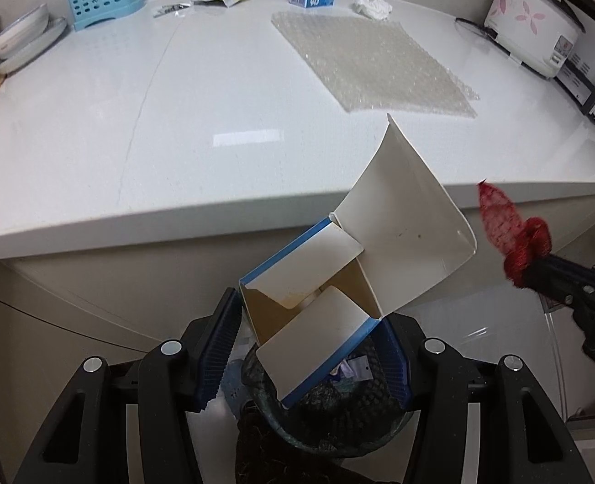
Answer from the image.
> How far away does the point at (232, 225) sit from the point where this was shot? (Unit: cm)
17.3 cm
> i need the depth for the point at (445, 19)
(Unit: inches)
16.4 in
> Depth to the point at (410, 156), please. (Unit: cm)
7.3 cm
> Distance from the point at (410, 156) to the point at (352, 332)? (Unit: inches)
2.3 in
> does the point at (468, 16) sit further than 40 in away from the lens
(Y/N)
N
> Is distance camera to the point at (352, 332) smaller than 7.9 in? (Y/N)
Y
